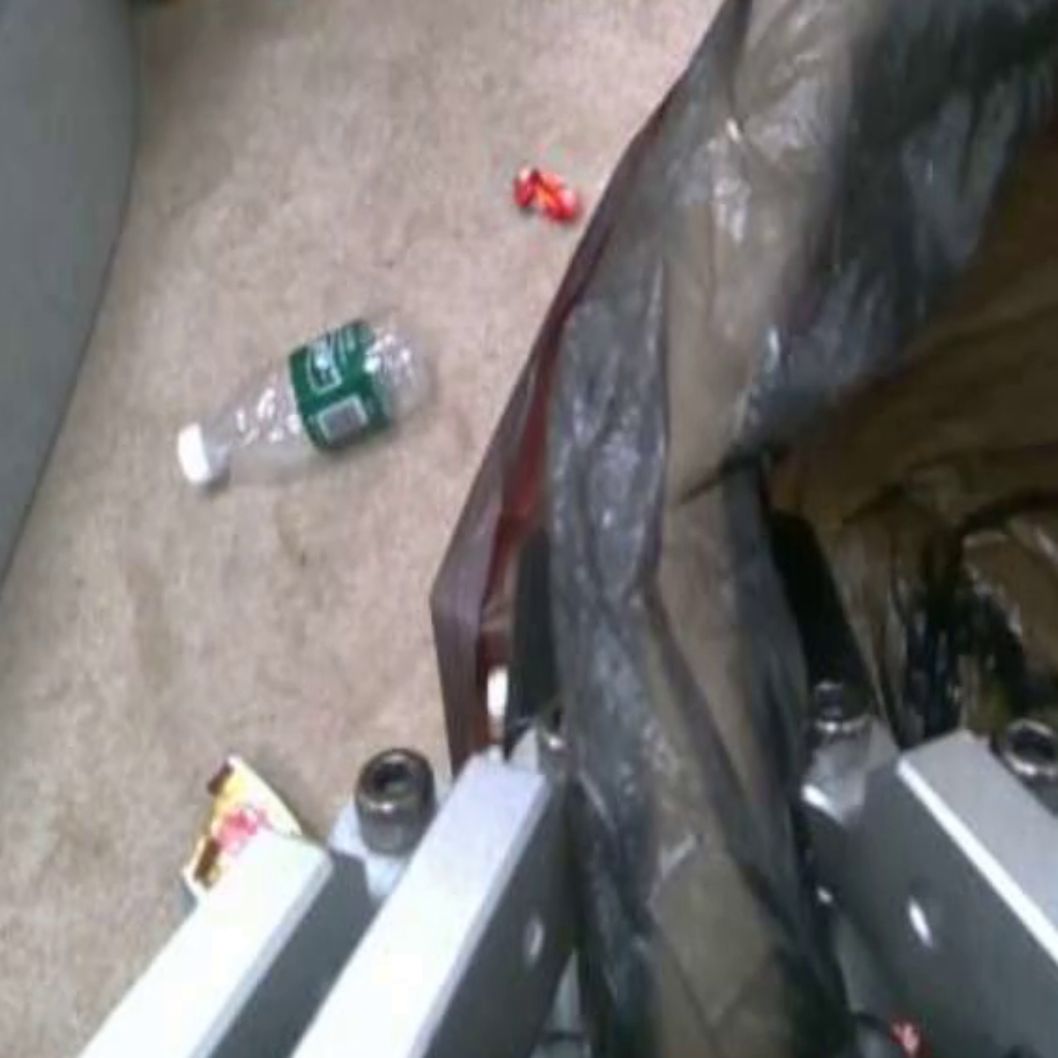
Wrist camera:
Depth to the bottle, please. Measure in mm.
About 685 mm.

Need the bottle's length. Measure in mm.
Looks like 190 mm.

